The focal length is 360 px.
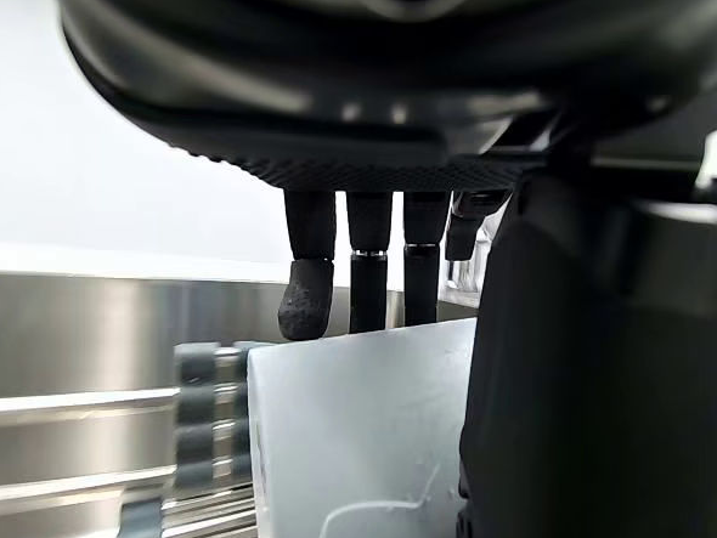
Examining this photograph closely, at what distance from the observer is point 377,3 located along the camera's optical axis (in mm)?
44

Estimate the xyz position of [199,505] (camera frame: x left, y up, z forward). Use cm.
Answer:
(8.6, -12.9, 19.7)

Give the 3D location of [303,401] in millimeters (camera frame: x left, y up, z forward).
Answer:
(14, -33, 90)

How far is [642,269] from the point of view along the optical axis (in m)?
0.044

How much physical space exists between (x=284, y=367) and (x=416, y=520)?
4.8 cm

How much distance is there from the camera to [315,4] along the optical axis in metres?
0.045

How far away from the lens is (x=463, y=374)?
9.4 centimetres

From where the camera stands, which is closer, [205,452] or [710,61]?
[710,61]

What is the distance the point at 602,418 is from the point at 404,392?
0.049 m

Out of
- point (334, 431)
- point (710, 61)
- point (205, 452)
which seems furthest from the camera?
point (205, 452)

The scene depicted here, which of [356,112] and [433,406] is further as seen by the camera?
[433,406]

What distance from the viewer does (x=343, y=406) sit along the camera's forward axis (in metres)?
0.089

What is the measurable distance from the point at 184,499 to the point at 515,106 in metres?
0.233

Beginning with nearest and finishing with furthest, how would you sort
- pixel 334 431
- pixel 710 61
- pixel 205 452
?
1. pixel 710 61
2. pixel 334 431
3. pixel 205 452

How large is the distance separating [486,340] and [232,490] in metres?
0.168

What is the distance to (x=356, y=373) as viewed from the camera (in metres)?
0.094

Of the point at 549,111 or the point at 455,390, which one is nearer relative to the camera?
the point at 549,111

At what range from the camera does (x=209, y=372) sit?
0.159m

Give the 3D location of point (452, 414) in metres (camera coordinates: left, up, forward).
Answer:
(-0.023, -0.036, 0.086)

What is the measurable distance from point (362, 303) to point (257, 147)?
9.1cm

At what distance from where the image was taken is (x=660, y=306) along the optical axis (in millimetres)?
44

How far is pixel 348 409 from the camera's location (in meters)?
0.088
